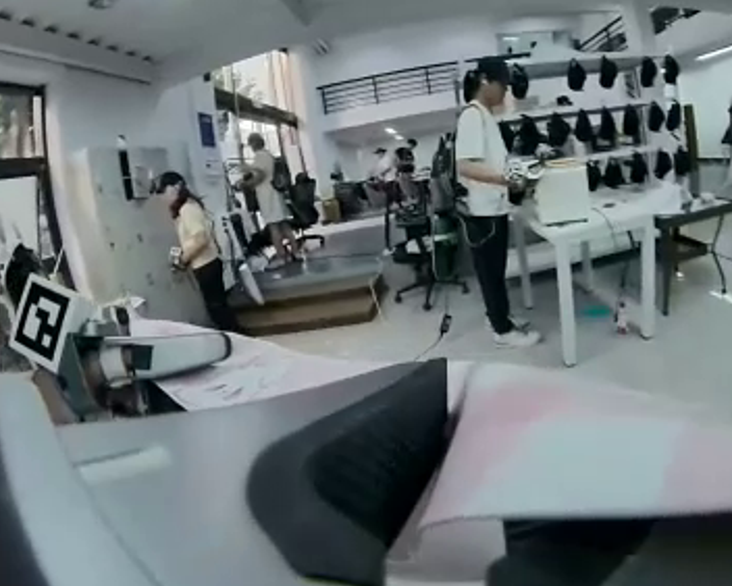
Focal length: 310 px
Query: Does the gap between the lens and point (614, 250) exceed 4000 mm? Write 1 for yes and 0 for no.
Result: 0
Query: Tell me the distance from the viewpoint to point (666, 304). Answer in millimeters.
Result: 1357 mm
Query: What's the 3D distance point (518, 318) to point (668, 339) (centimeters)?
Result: 95.4 cm
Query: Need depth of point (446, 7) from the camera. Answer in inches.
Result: 79.1 in
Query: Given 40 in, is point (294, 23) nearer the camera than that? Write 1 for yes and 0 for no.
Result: 0
